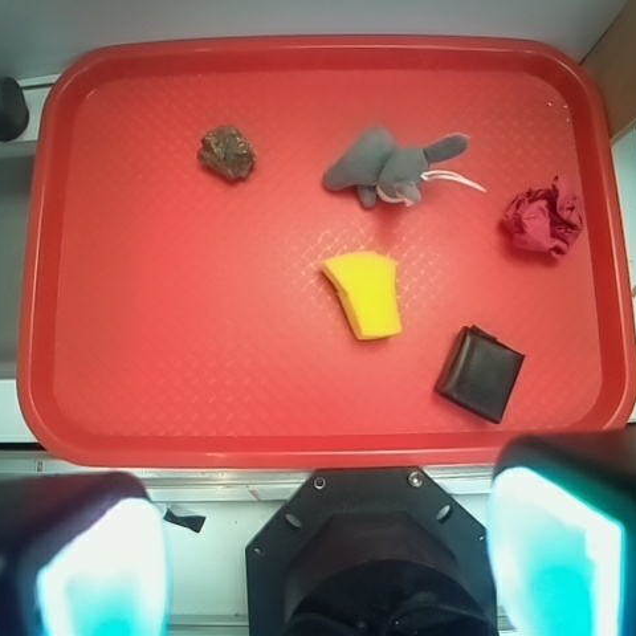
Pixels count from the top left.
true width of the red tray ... 15.4 inches
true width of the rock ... 1.5 inches
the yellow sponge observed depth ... 10.3 inches
